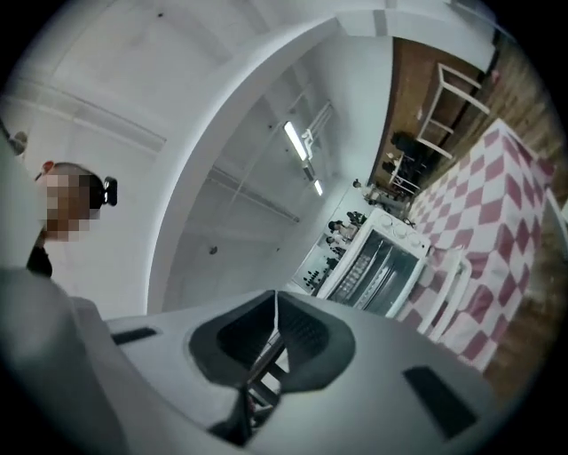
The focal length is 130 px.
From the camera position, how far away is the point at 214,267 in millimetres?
3322

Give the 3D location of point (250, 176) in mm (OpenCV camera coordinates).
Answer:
(-586, -1148, 2809)

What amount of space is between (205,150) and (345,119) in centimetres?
352.3

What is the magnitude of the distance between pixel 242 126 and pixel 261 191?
1.593 m

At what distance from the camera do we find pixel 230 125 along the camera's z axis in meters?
0.803

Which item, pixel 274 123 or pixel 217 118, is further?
pixel 274 123

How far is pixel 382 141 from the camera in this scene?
8.045 feet

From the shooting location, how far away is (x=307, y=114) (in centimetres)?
263.4

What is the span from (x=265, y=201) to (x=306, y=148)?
1699 mm

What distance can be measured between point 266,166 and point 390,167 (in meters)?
3.338

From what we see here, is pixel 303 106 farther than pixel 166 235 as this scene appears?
Yes

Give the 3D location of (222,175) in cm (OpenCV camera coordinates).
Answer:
(-101.9, -98.1, 228.3)

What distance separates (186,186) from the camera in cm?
81.3

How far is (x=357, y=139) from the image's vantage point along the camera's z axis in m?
2.916

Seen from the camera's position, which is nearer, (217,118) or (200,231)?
(217,118)

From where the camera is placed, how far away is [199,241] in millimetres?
2586

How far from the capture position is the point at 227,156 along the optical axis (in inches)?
84.85
